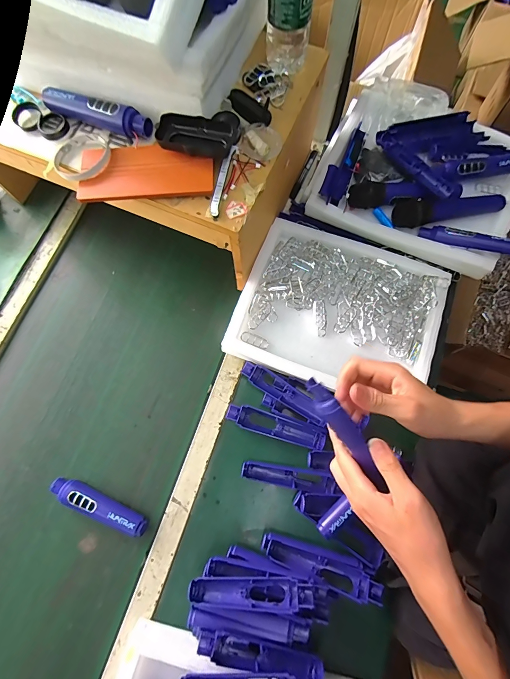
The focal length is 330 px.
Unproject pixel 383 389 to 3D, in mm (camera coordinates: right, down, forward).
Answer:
(138, 54, 351)

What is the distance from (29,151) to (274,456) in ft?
2.071

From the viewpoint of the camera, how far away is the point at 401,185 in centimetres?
60.0

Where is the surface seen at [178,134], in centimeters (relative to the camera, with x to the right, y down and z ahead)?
(-11.3, -30.3, 48.4)

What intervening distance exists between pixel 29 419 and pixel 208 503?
0.357m

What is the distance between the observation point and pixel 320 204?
616 millimetres

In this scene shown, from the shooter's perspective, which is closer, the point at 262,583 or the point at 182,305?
the point at 262,583

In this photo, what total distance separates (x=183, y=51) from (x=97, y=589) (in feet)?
2.544

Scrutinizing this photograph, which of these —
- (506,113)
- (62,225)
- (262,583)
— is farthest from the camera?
(506,113)

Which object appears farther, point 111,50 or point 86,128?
point 86,128

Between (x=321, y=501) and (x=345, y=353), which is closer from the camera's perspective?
(x=321, y=501)

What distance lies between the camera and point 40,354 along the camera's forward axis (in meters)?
0.625

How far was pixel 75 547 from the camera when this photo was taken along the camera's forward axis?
1.745 feet

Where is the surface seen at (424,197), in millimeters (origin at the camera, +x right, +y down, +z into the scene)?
(305, -255, 588)

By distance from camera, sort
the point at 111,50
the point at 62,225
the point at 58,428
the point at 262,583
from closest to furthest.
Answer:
the point at 111,50 → the point at 262,583 → the point at 58,428 → the point at 62,225

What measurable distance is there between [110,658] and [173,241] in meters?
0.715

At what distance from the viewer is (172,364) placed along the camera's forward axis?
2.022ft

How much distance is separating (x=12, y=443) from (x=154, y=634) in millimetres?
390

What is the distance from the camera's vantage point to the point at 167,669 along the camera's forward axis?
0.451 meters

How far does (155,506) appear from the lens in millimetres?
553

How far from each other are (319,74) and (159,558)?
843 millimetres

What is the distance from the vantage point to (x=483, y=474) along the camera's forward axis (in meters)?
0.399

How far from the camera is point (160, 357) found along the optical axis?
0.620 metres
